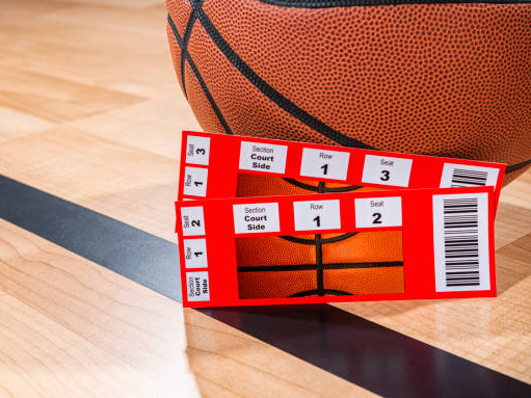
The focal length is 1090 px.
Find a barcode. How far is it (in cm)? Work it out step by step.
Pixel: (461, 242)
Opposite edges: (461, 193), (461, 290)
Span in the image = 290 - 193 = 97 px
Actual span ≈ 4.2 cm
Distance from the camera = focal length * actual span / span in the image = 1090 * 4.2 / 97 = 47.2 cm
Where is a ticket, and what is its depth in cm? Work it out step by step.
Pixel: (314, 168)
Opposite edges: (183, 165), (504, 171)
Span in the image = sqrt((504 - 183)^2 + (171 - 165)^2) = 321 px
Actual span ≈ 14.0 cm
Distance from the camera = focal length * actual span / span in the image = 1090 * 14.0 / 321 = 47.5 cm
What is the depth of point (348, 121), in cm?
45.5
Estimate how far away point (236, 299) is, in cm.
49.2
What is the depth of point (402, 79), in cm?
43.9
